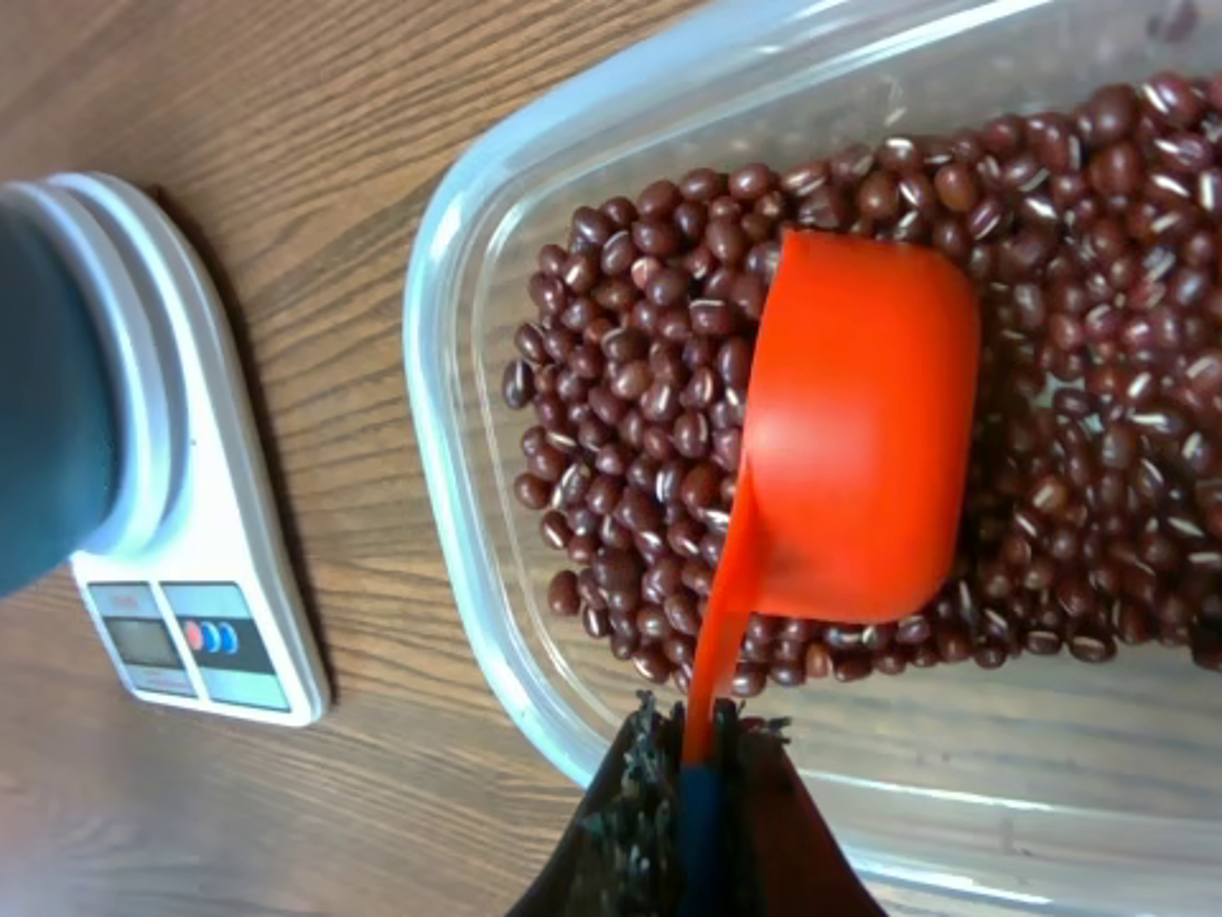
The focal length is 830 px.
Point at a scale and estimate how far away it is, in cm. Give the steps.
Location: (182, 574)
Edges: (73, 175), (224, 714)
Size in the image = √((224 − 73)² + (714 − 175)²) = 560 px
Physical size ≈ 21.6 cm
Distance from the camera = focal length × physical size ÷ size in the image = 830 × 21.6 ÷ 560 = 32.0 cm
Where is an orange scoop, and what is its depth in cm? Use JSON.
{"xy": [838, 546], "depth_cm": 11.1}
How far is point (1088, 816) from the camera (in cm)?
17.3
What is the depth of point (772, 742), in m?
0.083
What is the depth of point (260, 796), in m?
0.371
